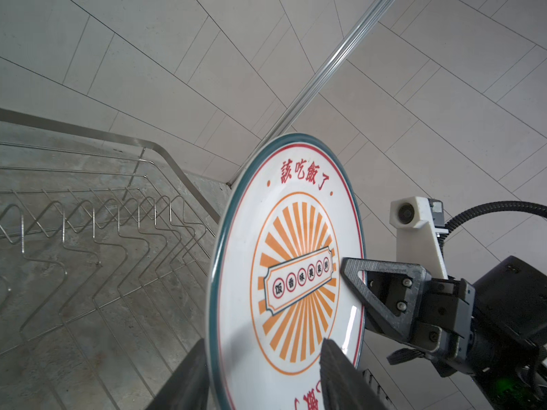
Q1. How far does point [402, 89] lie from the point of view of this shot?
A1. 71.5 centimeters.

Q2. Find which of point [372, 34] and point [447, 195] lies farther from the camera.
A2. It would be point [372, 34].

Q3. Give the depth of point [323, 22] relative to the camera.
A3. About 67.4 centimeters from the camera.

